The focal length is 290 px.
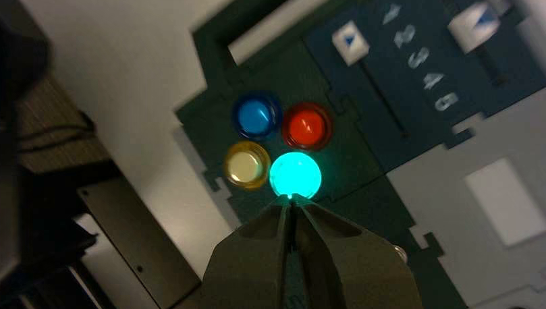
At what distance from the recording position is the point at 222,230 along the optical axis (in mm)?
301

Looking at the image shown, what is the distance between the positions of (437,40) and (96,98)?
1.057 feet

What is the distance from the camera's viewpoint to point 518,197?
0.542ft

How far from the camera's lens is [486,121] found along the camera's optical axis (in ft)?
0.533

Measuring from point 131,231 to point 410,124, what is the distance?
450 mm

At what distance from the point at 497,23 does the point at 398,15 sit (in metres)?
0.051

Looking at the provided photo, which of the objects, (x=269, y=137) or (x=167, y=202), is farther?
(x=167, y=202)

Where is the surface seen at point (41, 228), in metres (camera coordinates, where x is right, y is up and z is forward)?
(-0.257, -0.082, 0.314)

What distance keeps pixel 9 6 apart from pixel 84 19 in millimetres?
107

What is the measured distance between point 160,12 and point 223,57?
0.143 metres

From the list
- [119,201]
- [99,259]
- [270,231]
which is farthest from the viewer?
[119,201]

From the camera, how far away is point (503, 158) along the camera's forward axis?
16.4cm

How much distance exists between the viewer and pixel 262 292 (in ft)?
0.226

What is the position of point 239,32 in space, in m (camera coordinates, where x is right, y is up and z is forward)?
(-0.023, 0.082, 0.194)

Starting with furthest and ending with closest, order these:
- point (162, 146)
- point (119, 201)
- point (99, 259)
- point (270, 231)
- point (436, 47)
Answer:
point (119, 201) > point (99, 259) > point (162, 146) > point (436, 47) > point (270, 231)

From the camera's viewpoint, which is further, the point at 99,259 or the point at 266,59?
the point at 99,259

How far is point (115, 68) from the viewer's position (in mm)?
302

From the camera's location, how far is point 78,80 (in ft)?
1.027

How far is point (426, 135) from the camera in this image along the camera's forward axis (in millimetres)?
170

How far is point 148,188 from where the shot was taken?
31.3 centimetres

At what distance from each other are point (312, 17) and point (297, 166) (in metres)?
0.091

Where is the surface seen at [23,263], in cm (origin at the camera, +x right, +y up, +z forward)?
(-20.1, -8.8, 22.8)

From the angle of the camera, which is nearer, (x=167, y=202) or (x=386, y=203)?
(x=386, y=203)
